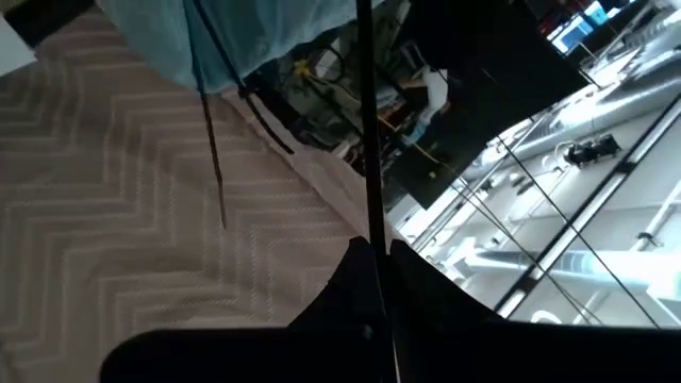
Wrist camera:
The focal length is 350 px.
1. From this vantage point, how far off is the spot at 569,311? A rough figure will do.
roughly 295cm
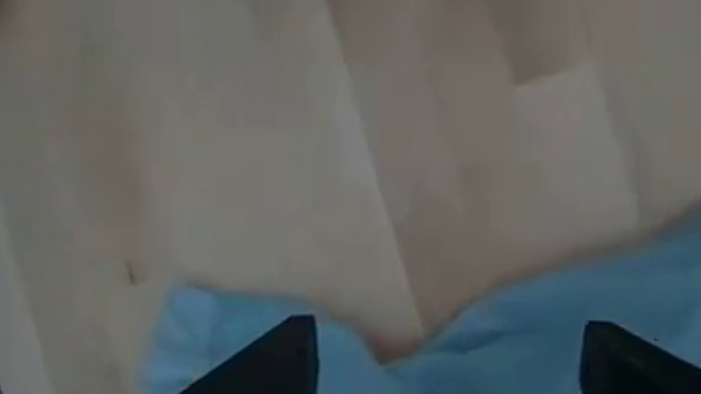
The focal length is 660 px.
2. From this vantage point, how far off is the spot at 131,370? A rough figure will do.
roughly 38cm
